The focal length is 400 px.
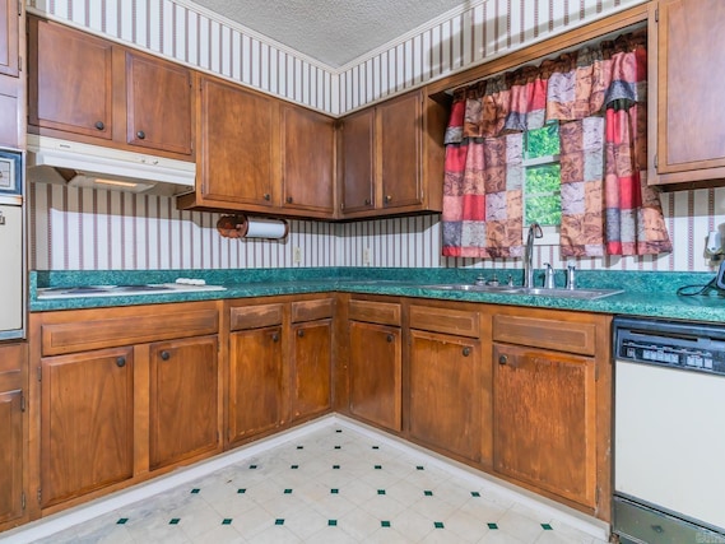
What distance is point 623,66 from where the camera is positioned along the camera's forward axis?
78.4 inches

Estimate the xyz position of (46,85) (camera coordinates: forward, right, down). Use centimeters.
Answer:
(181, -148, -87)

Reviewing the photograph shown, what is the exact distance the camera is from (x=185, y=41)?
253cm

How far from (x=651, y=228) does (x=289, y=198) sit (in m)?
2.13

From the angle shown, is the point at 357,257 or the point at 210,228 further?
the point at 357,257

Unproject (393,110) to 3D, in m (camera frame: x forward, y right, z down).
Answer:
(2.79, 0.21, -1.12)

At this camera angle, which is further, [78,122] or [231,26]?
[231,26]

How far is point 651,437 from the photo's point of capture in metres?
1.53

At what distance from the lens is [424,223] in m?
2.97

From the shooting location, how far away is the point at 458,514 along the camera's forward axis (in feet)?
5.98

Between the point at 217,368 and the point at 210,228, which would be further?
the point at 210,228

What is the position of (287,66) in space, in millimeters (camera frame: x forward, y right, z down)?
(3120, -596, -1613)

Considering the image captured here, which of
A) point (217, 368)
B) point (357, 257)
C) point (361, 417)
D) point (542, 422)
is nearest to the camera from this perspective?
point (542, 422)

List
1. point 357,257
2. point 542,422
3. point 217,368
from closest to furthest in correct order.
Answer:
point 542,422, point 217,368, point 357,257

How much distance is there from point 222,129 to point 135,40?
70 centimetres

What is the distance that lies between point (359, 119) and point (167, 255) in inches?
66.2

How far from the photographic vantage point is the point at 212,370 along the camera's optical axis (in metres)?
2.13

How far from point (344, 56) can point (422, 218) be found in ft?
4.96

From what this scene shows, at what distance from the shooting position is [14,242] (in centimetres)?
148

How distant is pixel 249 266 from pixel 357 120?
1374 mm

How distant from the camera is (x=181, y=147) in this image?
7.43 feet

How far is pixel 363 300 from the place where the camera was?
2.60m

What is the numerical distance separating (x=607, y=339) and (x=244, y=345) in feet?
5.85
